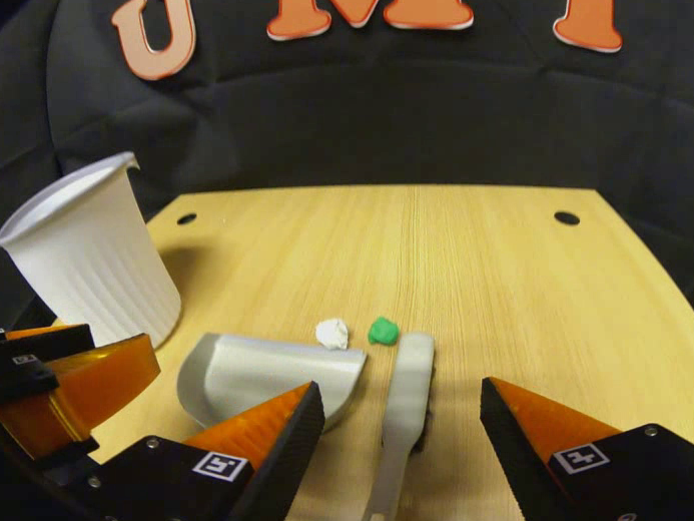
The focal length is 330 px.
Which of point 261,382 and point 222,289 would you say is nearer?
point 261,382

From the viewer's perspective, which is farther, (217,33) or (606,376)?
(217,33)

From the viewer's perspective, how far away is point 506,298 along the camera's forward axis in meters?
0.380

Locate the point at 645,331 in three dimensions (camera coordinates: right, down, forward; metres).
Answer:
(0.380, 0.115, 0.271)

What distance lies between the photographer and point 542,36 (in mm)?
316

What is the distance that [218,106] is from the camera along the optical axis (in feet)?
1.741

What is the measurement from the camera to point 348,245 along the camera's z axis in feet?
1.654

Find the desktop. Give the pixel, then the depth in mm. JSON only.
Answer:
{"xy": [510, 276], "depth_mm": 406}

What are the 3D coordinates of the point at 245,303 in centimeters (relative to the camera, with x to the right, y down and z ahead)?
(-14.6, 6.9, 44.0)

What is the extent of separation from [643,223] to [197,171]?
3.467 feet

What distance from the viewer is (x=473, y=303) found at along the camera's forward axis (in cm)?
38.6

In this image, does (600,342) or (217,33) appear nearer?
(600,342)

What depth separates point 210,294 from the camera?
46.0 cm

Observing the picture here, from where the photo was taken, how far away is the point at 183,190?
2.291 ft

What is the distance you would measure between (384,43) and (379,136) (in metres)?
0.196

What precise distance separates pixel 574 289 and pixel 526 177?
0.973ft

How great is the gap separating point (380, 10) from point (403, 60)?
0.108 m

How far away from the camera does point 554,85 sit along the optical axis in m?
0.379
